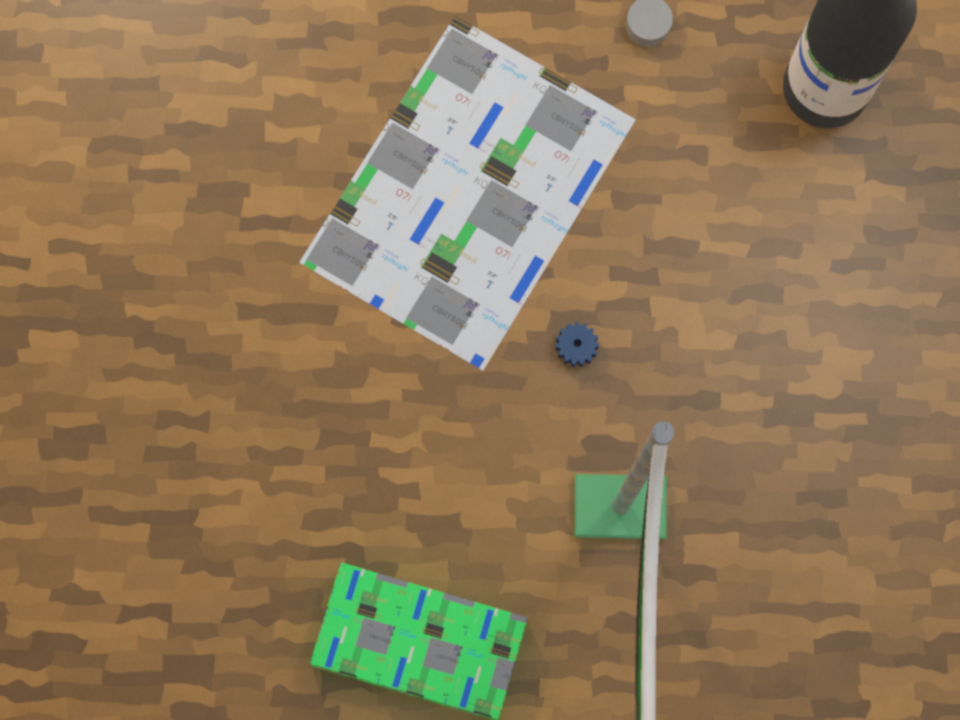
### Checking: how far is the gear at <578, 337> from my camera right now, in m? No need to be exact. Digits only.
2.2

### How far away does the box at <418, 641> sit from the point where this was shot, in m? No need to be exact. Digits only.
2.1

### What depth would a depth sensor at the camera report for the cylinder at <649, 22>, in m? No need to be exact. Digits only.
2.3

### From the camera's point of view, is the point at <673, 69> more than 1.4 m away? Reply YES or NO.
YES

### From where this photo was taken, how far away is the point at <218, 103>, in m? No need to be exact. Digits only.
2.3

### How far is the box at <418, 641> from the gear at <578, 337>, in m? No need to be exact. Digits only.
0.3

